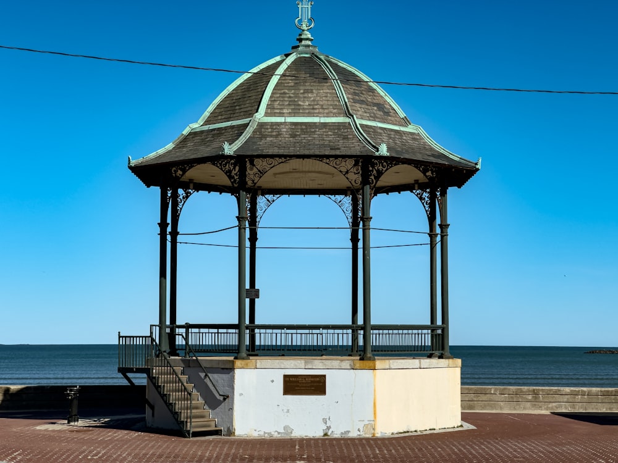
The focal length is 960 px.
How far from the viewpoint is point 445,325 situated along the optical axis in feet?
70.3

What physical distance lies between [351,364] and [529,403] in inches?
319

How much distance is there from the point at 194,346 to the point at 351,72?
7.47 meters

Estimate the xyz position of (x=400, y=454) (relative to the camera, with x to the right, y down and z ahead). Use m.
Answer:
(1.62, 3.97, 17.03)

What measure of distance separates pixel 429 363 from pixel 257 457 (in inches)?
214

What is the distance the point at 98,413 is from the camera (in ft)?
79.8

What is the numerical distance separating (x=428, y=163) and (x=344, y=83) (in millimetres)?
2972

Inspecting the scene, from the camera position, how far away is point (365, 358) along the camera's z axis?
19.6 meters

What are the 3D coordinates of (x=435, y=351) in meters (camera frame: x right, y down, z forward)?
(2.84, 2.69, 21.36)

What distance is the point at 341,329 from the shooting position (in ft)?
67.0

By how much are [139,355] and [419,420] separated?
620cm

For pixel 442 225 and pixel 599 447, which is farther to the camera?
pixel 442 225

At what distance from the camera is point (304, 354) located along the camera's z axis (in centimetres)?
2122

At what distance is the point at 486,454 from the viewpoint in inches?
671

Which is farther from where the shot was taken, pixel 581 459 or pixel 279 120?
pixel 279 120

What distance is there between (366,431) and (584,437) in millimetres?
4511

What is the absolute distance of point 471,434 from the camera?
787 inches

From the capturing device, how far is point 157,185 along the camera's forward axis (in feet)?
74.7

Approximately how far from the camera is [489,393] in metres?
25.7

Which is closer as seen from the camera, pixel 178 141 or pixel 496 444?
pixel 496 444

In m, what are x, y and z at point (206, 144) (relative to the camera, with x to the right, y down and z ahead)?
(-2.28, -1.95, 21.33)
